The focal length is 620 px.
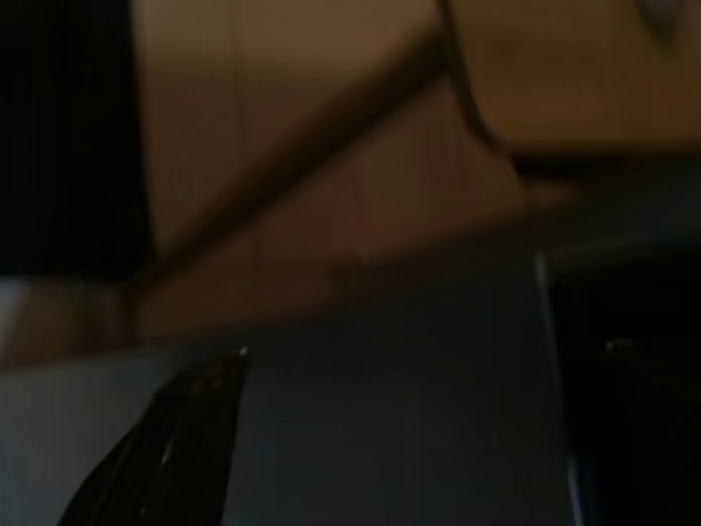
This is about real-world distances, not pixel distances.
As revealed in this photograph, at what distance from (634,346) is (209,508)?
6.9 centimetres

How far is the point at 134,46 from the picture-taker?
1.004 meters

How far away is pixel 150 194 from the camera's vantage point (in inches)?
38.20

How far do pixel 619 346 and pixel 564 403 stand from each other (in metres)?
0.023

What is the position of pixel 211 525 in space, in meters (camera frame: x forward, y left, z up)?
(0.092, 0.020, -0.038)

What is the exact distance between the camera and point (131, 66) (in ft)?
3.257

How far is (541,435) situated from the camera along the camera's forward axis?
0.383ft

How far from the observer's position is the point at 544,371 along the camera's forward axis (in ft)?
0.390

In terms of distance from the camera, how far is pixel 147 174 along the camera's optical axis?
0.973 m

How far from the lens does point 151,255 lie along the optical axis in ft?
3.120

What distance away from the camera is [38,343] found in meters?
0.843

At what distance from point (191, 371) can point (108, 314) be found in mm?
871

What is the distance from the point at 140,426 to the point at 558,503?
0.076m

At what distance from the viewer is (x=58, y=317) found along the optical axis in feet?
2.831

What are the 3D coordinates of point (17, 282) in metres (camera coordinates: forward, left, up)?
(0.843, 0.447, -0.026)

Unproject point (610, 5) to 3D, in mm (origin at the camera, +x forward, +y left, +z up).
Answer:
(467, -202, 201)

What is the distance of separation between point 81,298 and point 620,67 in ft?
2.465

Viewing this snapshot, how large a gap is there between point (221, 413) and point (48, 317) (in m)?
0.855
